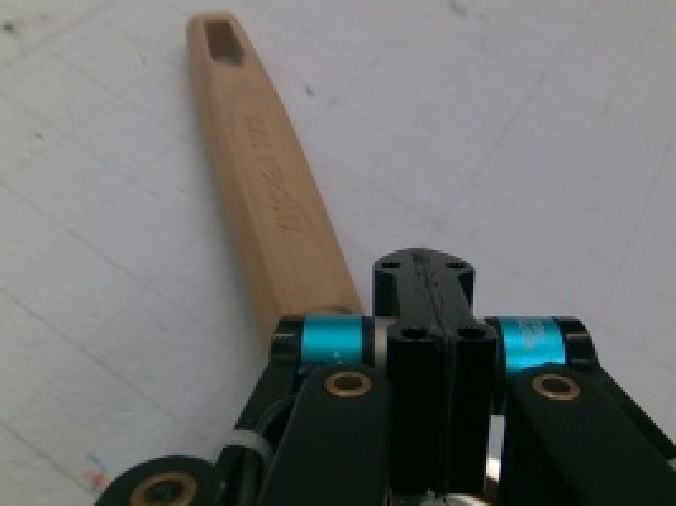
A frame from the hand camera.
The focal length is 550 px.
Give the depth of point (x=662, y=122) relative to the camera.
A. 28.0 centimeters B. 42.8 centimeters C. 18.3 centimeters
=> C. 18.3 centimeters
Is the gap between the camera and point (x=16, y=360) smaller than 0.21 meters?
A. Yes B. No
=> A. Yes
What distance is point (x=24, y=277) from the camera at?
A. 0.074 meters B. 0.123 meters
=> B. 0.123 meters
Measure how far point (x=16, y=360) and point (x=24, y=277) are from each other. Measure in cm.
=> 2.0 centimeters
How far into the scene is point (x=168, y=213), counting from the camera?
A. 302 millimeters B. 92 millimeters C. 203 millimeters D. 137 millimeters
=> D. 137 millimeters
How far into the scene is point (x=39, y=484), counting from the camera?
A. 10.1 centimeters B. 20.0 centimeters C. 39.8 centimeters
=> A. 10.1 centimeters
